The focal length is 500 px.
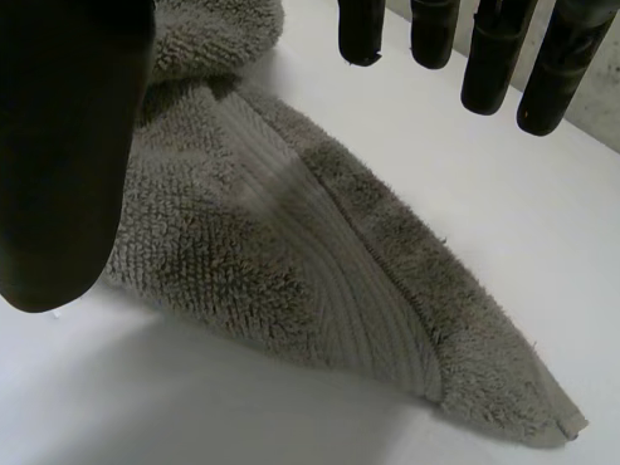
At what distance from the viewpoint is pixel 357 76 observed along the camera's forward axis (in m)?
0.44

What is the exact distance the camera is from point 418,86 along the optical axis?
476 mm

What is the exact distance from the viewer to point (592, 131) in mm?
589

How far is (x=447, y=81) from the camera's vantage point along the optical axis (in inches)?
20.47

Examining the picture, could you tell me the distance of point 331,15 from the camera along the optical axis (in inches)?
21.60

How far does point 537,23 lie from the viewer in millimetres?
588

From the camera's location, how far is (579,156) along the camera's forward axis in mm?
505

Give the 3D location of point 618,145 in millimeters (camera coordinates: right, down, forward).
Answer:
(374, -106, 578)

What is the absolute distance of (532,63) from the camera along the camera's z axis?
0.60 meters

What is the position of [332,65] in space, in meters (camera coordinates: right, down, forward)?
(0.021, -0.149, 0.442)

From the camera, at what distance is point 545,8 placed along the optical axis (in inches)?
22.77
